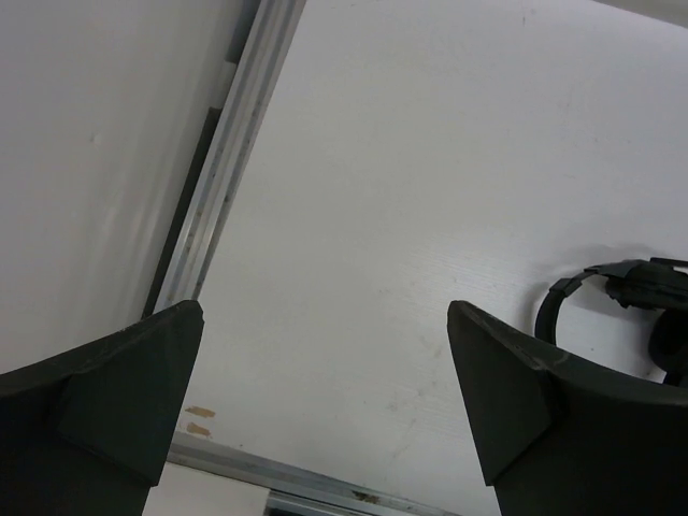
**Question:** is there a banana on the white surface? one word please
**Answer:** no

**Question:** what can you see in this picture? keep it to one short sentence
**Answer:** a white surface with metal edging, a black item that looks like a headset, and two dark gripper fingers.

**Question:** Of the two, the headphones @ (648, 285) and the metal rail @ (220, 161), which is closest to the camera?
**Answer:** The headphones.

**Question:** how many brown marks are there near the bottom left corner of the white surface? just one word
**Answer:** two

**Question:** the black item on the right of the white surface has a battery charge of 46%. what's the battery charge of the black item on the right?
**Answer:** it's at 46%

